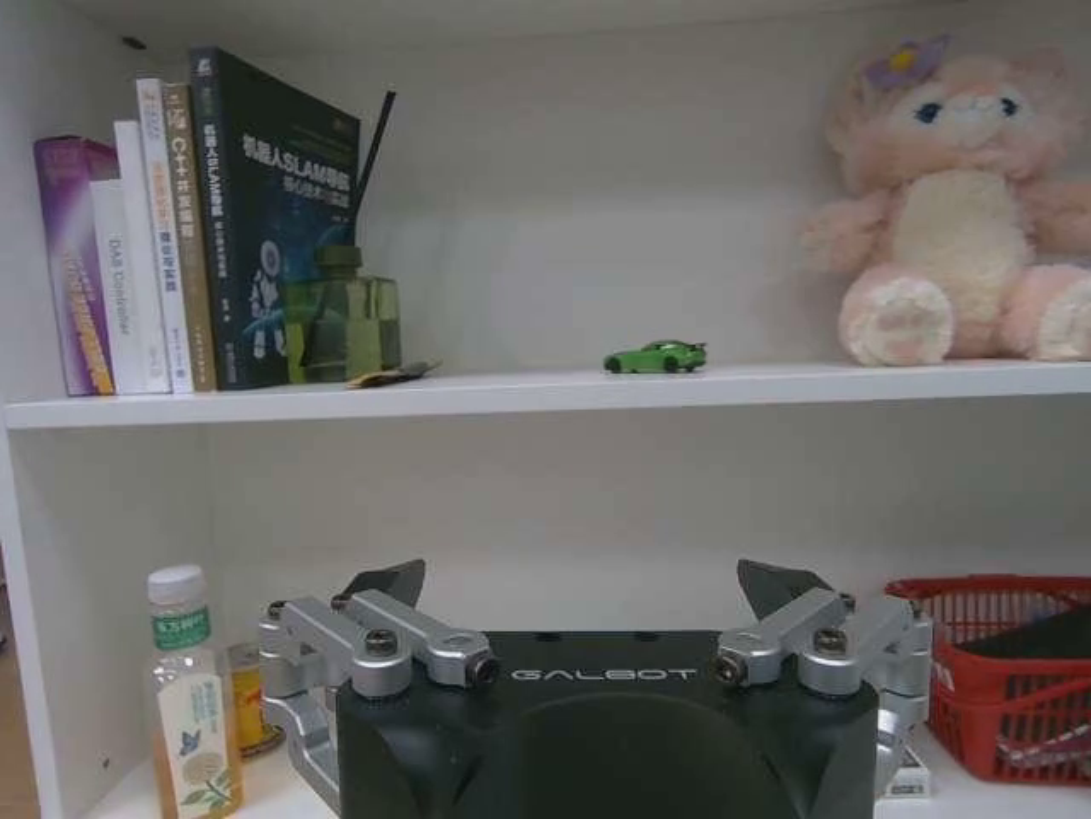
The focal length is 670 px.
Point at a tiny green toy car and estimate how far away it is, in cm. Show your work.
Position in the image: (665, 357)
Opposite edges: (609, 356), (704, 356)
Apparent span = 704 - 609 = 95 px
True span: about 7.4 cm
Distance from the camera = focal length * true span / apparent span = 670 * 7.4 / 95 = 52.2 cm
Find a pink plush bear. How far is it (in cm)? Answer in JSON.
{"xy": [948, 144], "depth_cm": 52.5}
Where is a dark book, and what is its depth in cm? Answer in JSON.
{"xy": [278, 152], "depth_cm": 56.2}
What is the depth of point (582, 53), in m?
0.642
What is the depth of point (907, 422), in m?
0.664
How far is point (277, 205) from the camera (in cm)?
56.3
